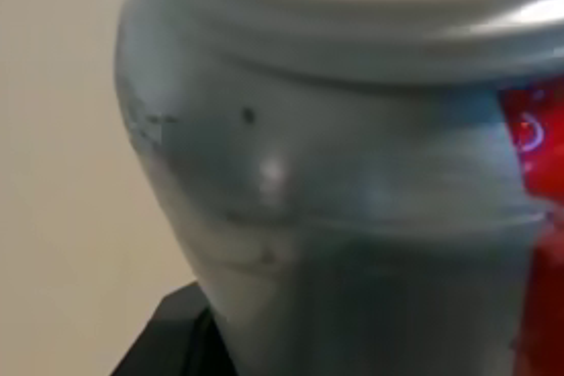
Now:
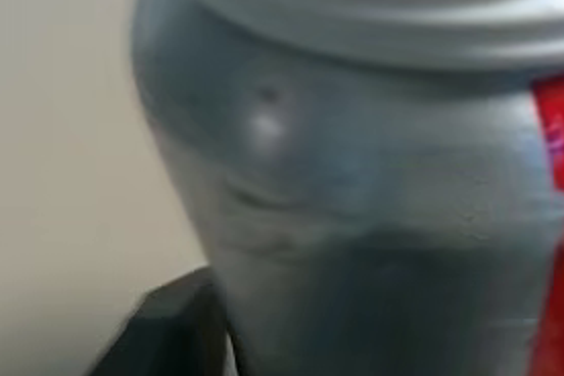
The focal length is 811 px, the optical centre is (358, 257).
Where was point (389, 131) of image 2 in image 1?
moved
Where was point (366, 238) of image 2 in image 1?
moved
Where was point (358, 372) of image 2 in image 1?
on the gripper
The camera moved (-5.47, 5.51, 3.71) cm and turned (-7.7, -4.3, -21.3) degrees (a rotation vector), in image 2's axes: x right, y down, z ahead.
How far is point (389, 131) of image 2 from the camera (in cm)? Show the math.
Same point in image 1: it moved, so can't triangulate
Estimated depth ≈ 5.7 cm
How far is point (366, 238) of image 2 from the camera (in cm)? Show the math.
Same point in image 1: it moved, so can't triangulate
Estimated depth ≈ 6.0 cm
